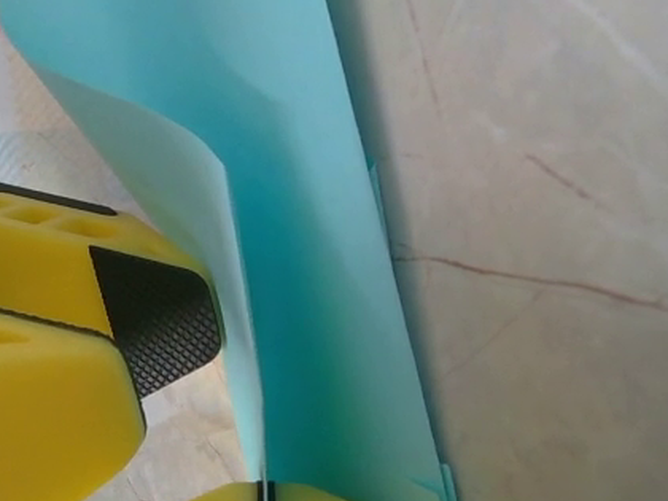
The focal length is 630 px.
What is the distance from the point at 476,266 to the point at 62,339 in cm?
4.6

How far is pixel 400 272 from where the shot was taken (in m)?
0.074

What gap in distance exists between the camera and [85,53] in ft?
0.452

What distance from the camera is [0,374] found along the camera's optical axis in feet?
0.202

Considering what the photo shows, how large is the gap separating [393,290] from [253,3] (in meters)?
0.045

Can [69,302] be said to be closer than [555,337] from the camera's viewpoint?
No

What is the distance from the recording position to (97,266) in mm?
102

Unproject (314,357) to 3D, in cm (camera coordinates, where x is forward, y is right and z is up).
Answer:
(8.8, -0.3, -1.5)

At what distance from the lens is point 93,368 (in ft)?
0.223

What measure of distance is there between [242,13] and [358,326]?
1.87 inches

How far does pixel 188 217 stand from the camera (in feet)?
0.364

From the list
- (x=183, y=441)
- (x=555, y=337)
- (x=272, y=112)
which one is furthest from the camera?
(x=183, y=441)

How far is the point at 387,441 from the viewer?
7.9 centimetres

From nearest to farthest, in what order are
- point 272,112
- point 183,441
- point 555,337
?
point 555,337, point 272,112, point 183,441

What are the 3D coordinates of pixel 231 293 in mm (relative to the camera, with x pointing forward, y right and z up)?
(100, -17, -7)

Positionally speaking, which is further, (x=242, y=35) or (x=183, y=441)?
(x=183, y=441)

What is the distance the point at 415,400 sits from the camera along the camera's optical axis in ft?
0.243

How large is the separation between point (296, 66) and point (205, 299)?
0.132ft

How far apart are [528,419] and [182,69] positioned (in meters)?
0.080

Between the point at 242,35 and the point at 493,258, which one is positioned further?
the point at 242,35

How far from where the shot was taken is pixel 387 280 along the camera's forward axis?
0.074 metres

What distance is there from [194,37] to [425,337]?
0.064m

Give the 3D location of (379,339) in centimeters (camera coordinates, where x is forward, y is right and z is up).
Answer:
(7.7, 0.5, -1.1)
